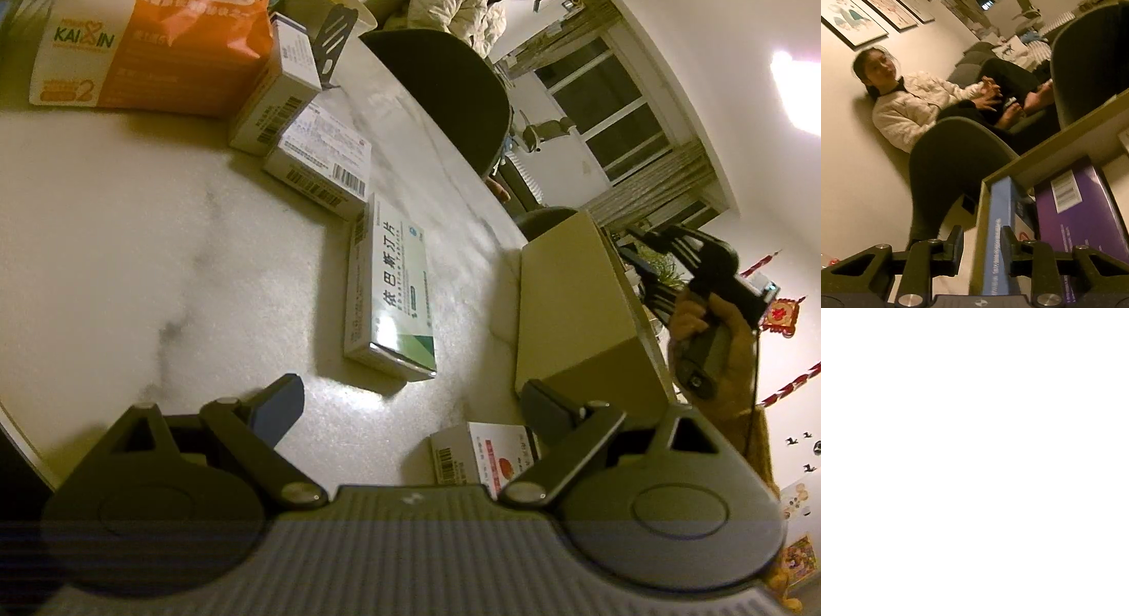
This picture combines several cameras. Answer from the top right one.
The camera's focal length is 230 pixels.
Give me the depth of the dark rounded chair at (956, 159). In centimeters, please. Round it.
65cm

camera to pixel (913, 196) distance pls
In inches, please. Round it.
31in

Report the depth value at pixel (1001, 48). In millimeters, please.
2666mm

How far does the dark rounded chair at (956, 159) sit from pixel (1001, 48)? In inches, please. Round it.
96in

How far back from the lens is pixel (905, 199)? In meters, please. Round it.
0.97m

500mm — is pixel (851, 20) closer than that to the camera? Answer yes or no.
No

